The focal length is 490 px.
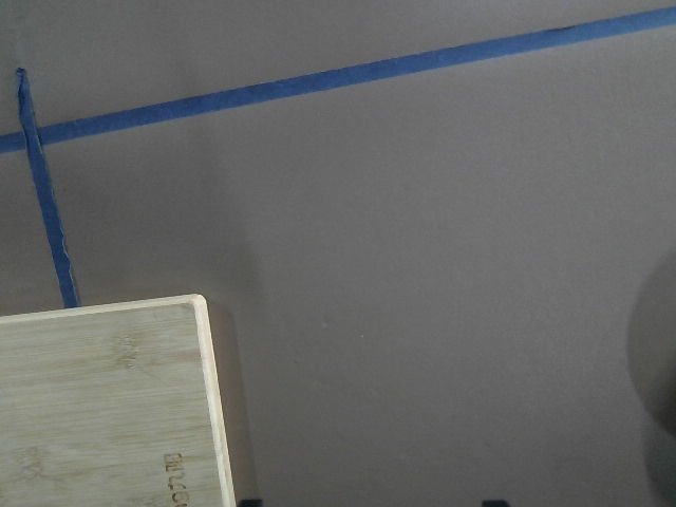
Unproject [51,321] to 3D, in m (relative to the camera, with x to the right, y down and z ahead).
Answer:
(-0.157, 0.036, 0.268)

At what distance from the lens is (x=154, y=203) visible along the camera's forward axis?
11.03 inches

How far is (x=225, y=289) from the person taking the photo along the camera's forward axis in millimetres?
285

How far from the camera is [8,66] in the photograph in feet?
0.893

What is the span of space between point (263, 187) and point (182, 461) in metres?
0.161

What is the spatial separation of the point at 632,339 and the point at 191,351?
0.256m

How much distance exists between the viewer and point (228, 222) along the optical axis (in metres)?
0.282

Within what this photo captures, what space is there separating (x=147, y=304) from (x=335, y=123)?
5.71 inches

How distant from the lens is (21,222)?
0.280 m

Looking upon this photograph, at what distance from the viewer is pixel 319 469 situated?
295 millimetres

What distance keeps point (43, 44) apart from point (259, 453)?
0.865 feet

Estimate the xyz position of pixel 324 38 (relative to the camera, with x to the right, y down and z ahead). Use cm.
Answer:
(-0.8, -12.1, 27.4)

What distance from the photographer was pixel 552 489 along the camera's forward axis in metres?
0.299

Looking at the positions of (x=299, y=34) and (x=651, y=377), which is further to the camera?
(x=651, y=377)

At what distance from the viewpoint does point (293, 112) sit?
0.909 ft

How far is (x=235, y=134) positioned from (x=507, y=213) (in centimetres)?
16.2

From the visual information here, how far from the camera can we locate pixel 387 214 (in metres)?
0.283

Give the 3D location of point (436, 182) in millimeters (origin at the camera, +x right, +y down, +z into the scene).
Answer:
(56, -43, 282)

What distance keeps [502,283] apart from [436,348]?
54 mm
